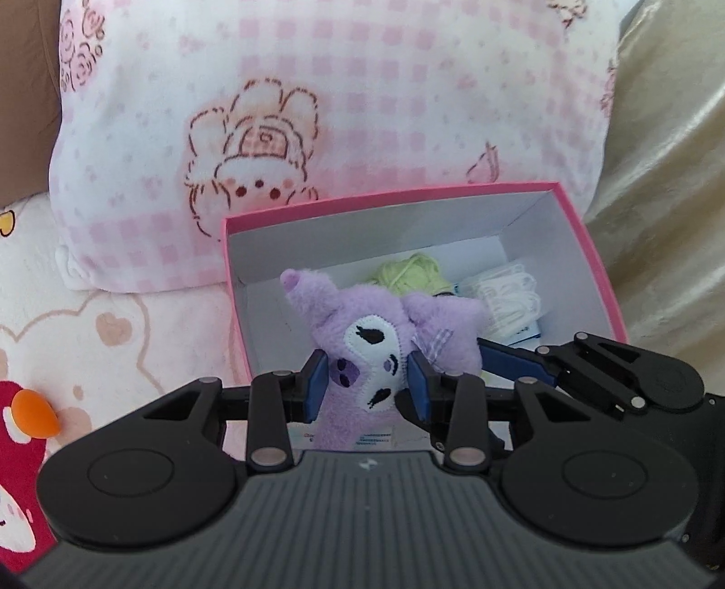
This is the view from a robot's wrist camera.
<question>Which of the point at <185, 397> and the point at <643, 192> is at the front, depth-wise? Use a full sentence.</question>
<answer>Looking at the point at <185, 397> and the point at <643, 192>, what sits nearer the lens is the point at <185, 397>.</answer>
<question>Which object lies further away from the lens, the point at <171, 195> or the point at <583, 38>? Use a full sentence.</question>
<answer>Of the point at <171, 195> and the point at <583, 38>, the one with the larger depth is the point at <583, 38>.</answer>
<question>Depth check: is the point at <305, 299> in front of the point at <77, 321> from the camera's point of view? (Y/N)</question>
<answer>Y.</answer>
<question>How much distance lies between the point at <185, 397> and the point at <97, 318>, point to point, in mm? Roughly is fine. Use a full sentence.</question>
<answer>Going straight from the point at <185, 397> to the point at <97, 318> covers 223 mm.</answer>
<question>Let me know the depth of the point at <97, 318>. [mm] Roughly is fine. Use a full sentence.</question>
<answer>The point at <97, 318> sits 218 mm from the camera.</answer>
